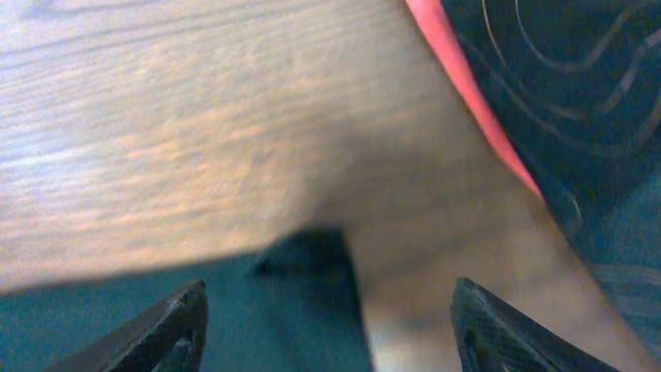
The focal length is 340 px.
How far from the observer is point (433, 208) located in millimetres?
150

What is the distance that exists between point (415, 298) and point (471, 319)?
2.37 inches

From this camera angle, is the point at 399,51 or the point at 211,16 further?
the point at 211,16

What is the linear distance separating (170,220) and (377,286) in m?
0.109

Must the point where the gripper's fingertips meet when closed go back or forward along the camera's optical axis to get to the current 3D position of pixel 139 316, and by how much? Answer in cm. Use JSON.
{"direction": "back", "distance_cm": 2.4}

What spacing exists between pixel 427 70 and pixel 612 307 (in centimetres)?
12.7

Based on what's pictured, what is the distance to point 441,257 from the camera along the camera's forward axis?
144 mm

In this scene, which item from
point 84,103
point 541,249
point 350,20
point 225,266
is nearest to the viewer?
point 541,249

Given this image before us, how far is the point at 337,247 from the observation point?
154 millimetres

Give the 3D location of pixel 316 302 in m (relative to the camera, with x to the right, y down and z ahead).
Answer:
(-0.005, 0.052, 0.149)

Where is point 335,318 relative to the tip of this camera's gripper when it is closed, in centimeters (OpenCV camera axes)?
(0.4, 2.4, 5.1)

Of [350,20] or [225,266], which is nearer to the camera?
[225,266]

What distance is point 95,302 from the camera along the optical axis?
0.169 meters

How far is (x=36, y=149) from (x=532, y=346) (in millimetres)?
262

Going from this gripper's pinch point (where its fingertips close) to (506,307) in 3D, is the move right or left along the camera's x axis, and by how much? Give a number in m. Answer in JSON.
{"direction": "right", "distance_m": 0.040}

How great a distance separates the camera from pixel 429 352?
0.135 metres

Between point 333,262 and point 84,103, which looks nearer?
point 333,262

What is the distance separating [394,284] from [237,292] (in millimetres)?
73

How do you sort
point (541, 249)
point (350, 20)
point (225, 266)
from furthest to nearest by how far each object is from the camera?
point (350, 20)
point (225, 266)
point (541, 249)

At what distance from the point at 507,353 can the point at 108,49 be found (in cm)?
25.9

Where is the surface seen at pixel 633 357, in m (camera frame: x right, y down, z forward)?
(0.113, 0.064, 0.123)

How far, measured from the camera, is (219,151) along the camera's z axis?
17.8cm

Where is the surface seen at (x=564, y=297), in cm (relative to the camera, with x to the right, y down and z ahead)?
(9.4, 4.5, 13.2)

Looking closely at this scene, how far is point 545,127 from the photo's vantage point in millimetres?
143

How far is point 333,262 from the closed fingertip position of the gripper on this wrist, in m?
0.057

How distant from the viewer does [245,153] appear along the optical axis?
17.5 centimetres

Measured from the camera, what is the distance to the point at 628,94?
139mm
